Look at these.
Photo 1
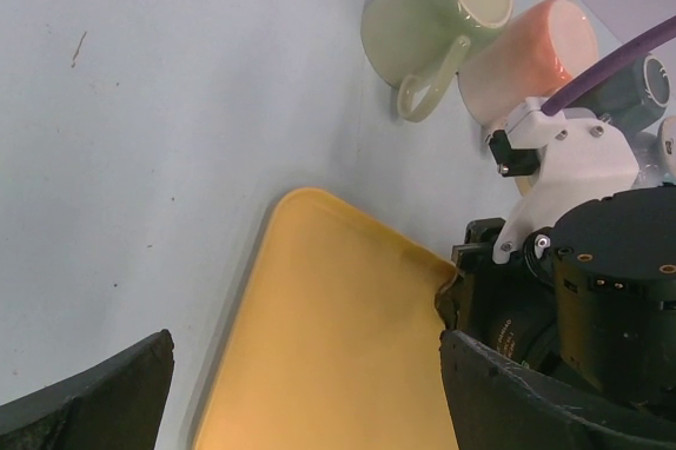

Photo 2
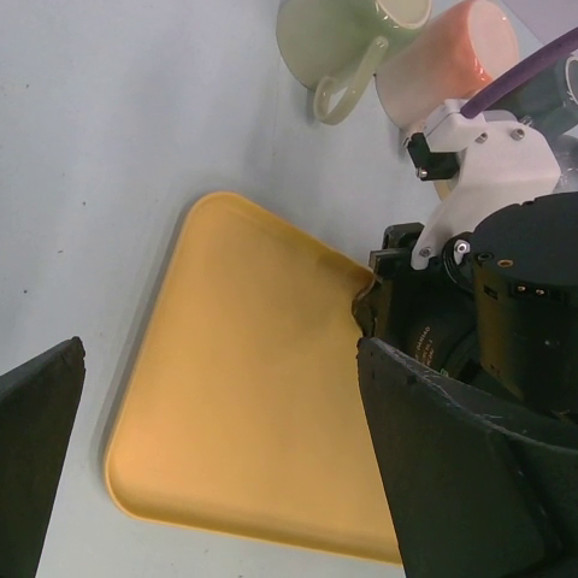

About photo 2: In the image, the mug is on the right.
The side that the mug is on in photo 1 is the right.
